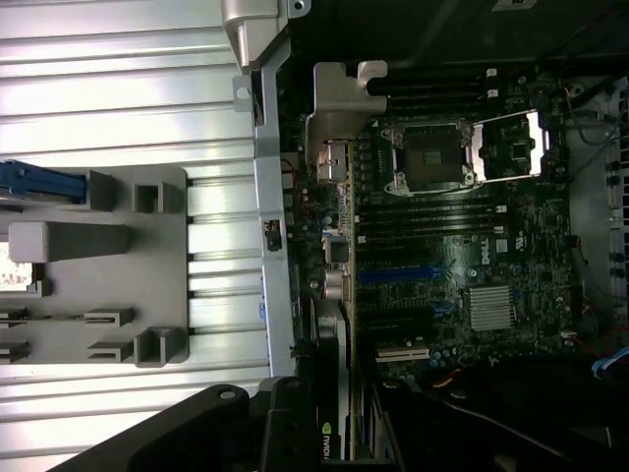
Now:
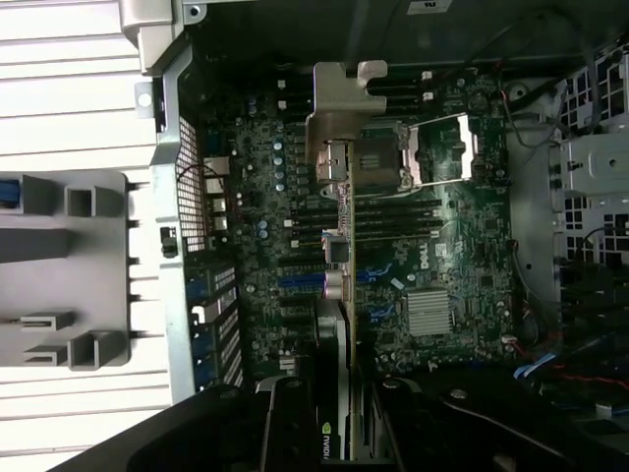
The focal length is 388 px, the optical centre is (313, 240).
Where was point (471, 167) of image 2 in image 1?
[540, 163]
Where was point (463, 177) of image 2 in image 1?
[532, 173]
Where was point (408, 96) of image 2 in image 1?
[471, 94]
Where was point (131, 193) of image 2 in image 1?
[190, 189]
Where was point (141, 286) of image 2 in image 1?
[201, 282]
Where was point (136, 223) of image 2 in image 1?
[193, 219]
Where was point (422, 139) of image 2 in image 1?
[486, 135]
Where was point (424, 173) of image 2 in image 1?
[486, 169]
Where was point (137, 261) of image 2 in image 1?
[195, 257]
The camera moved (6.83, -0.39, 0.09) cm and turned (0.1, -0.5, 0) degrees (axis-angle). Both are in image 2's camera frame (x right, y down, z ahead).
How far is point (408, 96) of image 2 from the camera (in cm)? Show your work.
In image 1: (471, 94)
Lens distortion: small
Corrected for the turn = (471, 94) rotated by (-0.1, 0.5, 0) degrees = (475, 94)
Parallax in x = 475 - 408 = 67 px
Pixels from centre = 475 - 313 = 162 px
Depth = (focal length × move right - pixels from centre × move ahead) / parallax = (388 × 6.83 - 162 × 0.09) / 67 = (2650.04 - 14.58) / 67 = 2635.46 / 67 = 39.3 cm
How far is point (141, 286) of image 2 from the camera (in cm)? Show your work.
In image 1: (201, 282)
Lens distortion: small
Corrected for the turn = (201, 282) rotated by (-0.1, 0.5, 0) degrees = (205, 283)
Parallax in x = 205 - 141 = 64 px
Pixels from centre = 205 - 313 = -108 px
Depth = (focal length × move right - pixels from centre × move ahead) / parallax = (388 × 6.83 - (-108) × 0.09) / 64 = (2650.04 - (-9.72)) / 64 = 2659.76 / 64 = 41.6 cm
